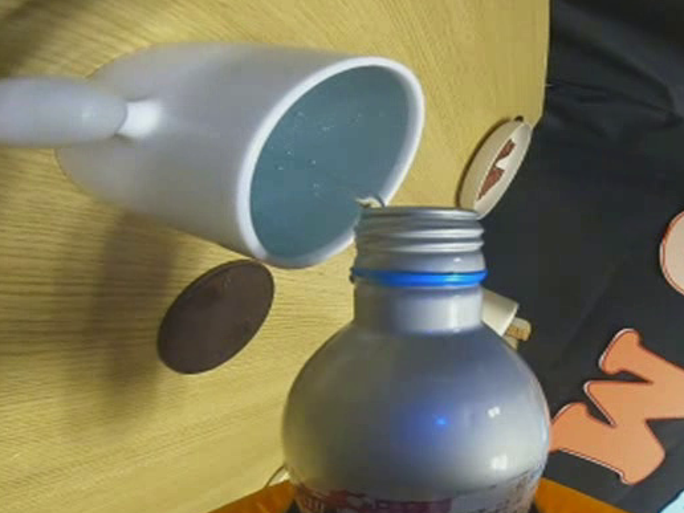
Roughly how far is the surface at [651, 260] from the surface at [574, 340] in the actual scene? Answer in m. Return JSON.
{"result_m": 0.250}
Where in the image do you see the bottle, and how far from the camera (in m)? Return JSON.
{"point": [412, 427], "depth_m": 0.080}
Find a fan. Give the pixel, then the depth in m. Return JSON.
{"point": null, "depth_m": null}
